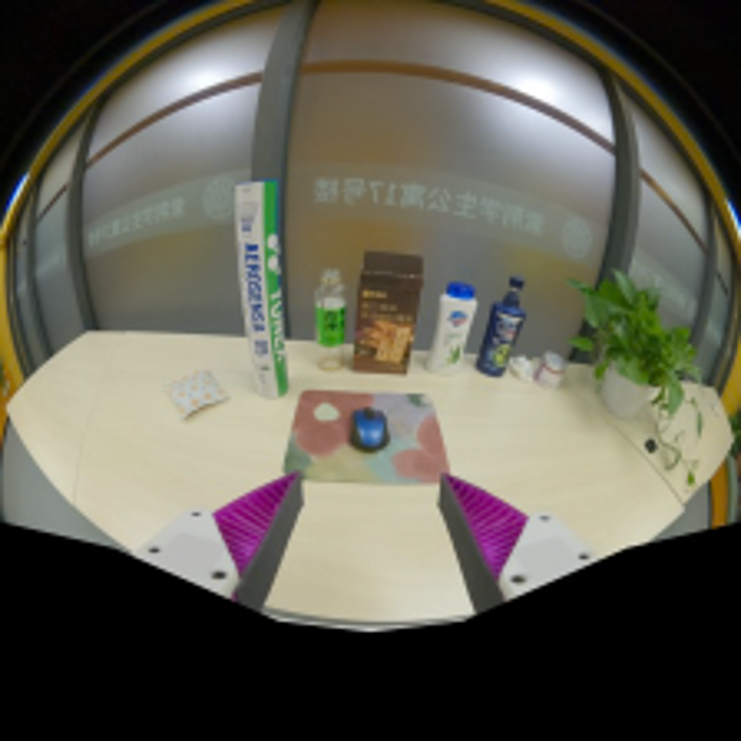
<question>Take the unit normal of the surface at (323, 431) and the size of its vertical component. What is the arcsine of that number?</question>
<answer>Approximately 88°.</answer>
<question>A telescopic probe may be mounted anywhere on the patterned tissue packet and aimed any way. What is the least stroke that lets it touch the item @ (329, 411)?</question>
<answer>Approximately 18.0 centimeters.</answer>
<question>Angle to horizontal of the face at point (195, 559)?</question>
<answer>Approximately 32°.</answer>
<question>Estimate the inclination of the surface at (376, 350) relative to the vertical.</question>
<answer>Approximately 0°.</answer>
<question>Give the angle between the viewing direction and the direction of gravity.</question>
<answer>Approximately 54°.</answer>
